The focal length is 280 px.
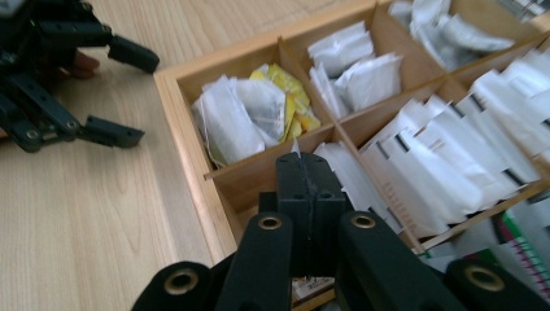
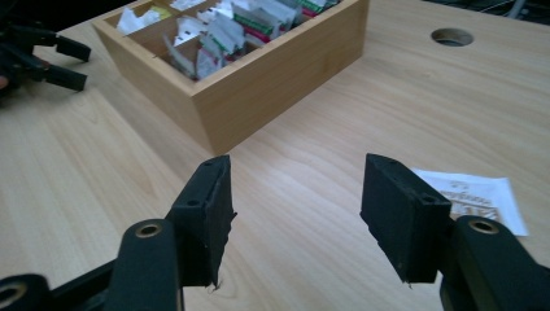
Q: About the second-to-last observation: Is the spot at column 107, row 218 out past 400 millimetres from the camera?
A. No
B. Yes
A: A. No
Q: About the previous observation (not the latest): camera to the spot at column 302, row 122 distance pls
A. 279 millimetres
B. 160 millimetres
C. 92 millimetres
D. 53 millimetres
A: B. 160 millimetres
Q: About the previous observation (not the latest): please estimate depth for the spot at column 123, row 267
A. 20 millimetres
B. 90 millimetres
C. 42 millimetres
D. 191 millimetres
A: D. 191 millimetres
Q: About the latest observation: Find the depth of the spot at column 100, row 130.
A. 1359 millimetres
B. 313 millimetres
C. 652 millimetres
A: B. 313 millimetres
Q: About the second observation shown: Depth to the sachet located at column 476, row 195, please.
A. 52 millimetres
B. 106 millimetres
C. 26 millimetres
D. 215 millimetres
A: D. 215 millimetres
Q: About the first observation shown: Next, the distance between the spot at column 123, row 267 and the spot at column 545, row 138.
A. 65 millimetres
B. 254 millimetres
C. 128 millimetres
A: B. 254 millimetres
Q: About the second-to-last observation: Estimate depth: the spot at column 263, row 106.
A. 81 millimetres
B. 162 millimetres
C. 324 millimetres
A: B. 162 millimetres
